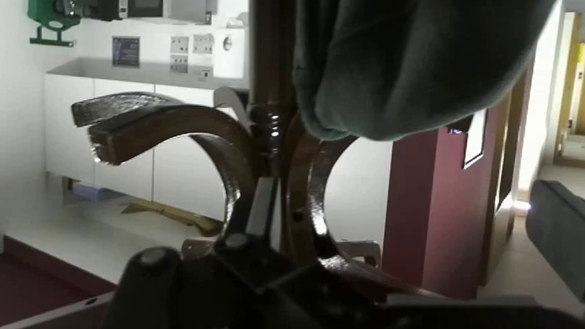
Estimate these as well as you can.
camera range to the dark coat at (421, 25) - 18.3 cm
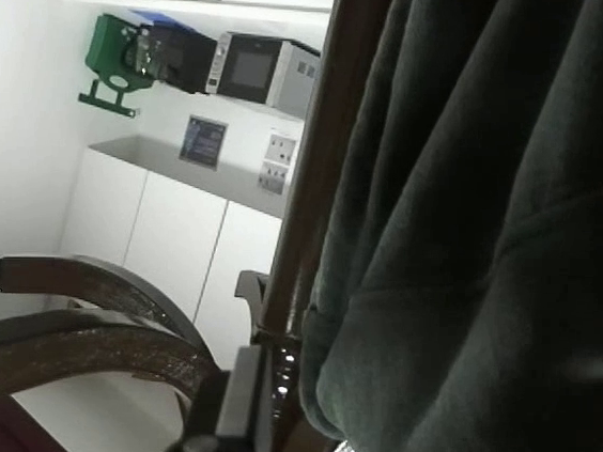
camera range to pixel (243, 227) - 284.4 cm
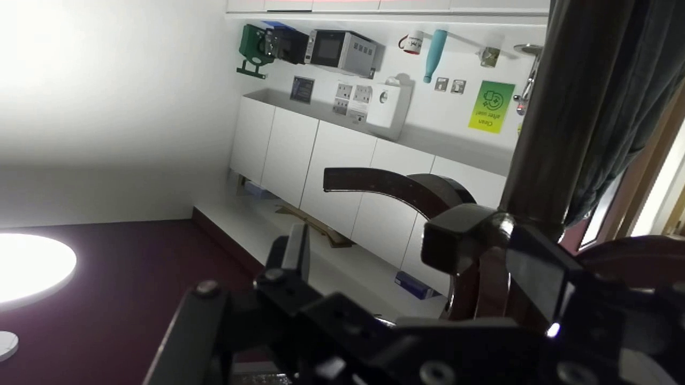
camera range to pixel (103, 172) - 300.8 cm
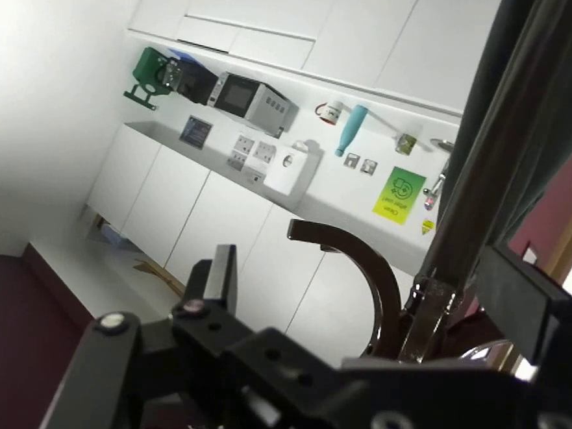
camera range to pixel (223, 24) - 272.6 cm
